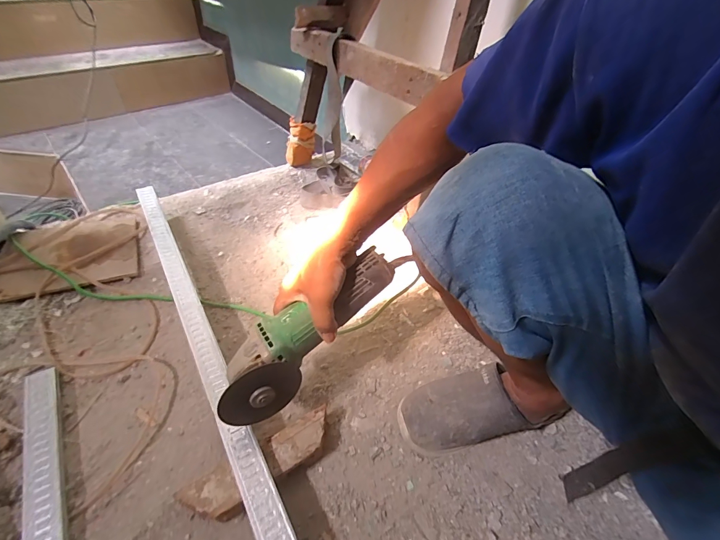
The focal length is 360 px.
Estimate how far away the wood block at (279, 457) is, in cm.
44.2
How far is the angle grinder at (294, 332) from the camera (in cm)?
45.5
